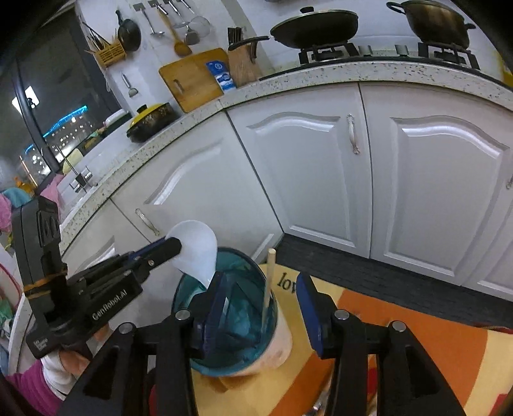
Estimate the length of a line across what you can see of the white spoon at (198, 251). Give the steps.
Real size: about 5.9 cm
Edge pixels: (168, 231), (216, 263)
Size in the image = sqrt((216 - 168)^2 + (263 - 231)^2) = 58 px
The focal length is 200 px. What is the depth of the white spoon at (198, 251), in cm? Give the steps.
Distance from the camera = focal length * real size / size in the image = 200 * 5.9 / 58 = 20.3 cm
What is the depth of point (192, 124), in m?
0.50
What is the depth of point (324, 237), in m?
0.81
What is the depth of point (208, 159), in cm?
60.3
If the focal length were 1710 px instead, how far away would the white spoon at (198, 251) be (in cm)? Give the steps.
Distance from the camera = focal length * real size / size in the image = 1710 * 5.9 / 58 = 173.9 cm
